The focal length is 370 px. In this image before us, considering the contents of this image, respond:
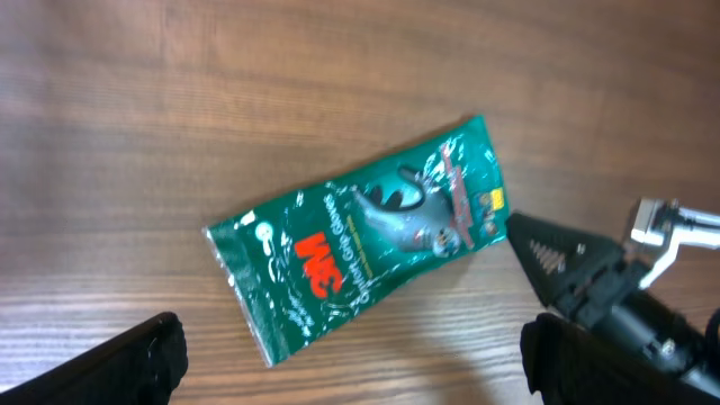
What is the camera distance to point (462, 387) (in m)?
0.429

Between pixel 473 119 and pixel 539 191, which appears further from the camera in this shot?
pixel 539 191

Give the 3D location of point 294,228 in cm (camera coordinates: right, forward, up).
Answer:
(-6.0, 32.6, -2.3)

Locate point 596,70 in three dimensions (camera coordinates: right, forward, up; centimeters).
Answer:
(28.2, 43.2, 15.9)

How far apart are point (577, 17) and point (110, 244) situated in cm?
53.0

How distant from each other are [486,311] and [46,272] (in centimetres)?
42.5

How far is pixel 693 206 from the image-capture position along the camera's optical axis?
0.518 m

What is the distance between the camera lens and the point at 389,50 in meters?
0.350

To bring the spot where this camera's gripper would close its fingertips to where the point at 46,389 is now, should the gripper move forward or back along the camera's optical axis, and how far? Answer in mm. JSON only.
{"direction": "back", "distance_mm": 38}

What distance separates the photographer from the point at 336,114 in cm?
34.2

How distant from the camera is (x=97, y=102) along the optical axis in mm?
282

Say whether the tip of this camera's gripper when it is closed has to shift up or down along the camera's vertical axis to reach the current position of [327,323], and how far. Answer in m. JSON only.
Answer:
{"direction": "down", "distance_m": 0.079}

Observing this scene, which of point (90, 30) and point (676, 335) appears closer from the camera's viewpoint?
point (676, 335)

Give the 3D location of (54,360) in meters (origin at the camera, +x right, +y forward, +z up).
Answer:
(-0.250, 0.294, -0.128)

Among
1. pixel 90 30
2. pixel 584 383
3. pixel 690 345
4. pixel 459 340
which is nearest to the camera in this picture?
pixel 584 383

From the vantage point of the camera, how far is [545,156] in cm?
42.3

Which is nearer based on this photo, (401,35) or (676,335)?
(676,335)

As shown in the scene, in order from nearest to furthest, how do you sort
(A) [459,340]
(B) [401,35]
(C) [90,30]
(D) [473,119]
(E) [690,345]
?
1. (E) [690,345]
2. (C) [90,30]
3. (B) [401,35]
4. (D) [473,119]
5. (A) [459,340]

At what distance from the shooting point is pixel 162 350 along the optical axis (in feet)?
0.281

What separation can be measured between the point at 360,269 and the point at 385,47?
0.700 ft

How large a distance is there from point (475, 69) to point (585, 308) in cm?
25.1

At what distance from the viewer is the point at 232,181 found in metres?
0.320

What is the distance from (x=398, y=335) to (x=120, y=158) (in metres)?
0.311

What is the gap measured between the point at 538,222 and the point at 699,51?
407mm

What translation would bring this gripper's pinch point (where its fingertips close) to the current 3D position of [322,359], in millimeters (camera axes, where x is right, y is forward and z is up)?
(-38, 273, -124)

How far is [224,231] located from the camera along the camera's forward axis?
308mm

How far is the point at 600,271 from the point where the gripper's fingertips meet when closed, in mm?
247
